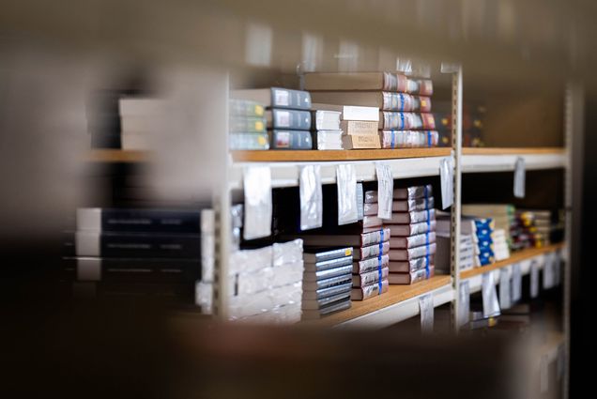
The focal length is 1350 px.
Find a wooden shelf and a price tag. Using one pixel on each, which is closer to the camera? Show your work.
Wooden shelf: pixel (335, 155), depth: about 414.1 cm
Price tag: pixel (257, 202), depth: about 373.8 cm
Compare the depths: 373.8 < 414.1
Closer: price tag
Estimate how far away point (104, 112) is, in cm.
358.5
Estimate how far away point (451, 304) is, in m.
5.292
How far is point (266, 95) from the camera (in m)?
3.934
